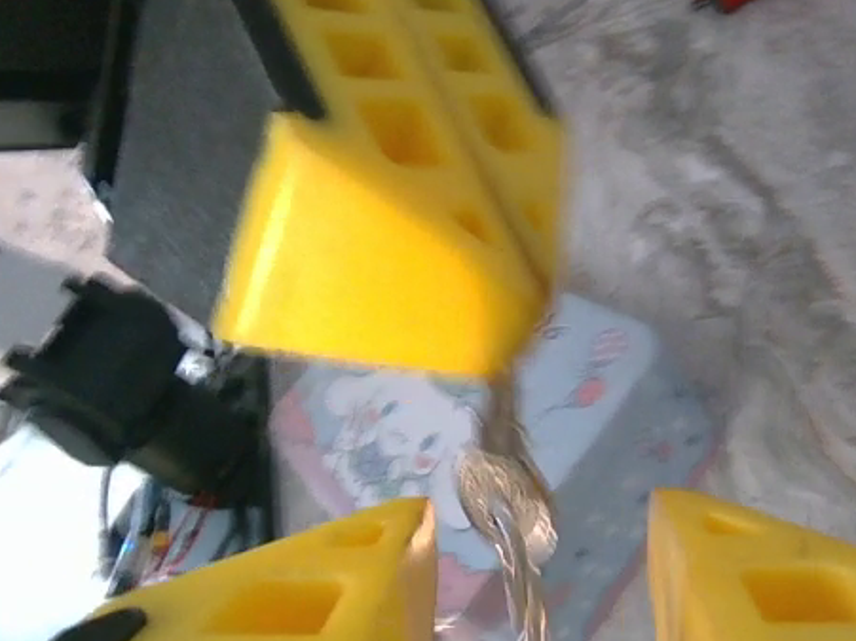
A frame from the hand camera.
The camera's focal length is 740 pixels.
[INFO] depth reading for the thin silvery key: 10.6 cm
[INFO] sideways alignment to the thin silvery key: 0.6 cm to the left
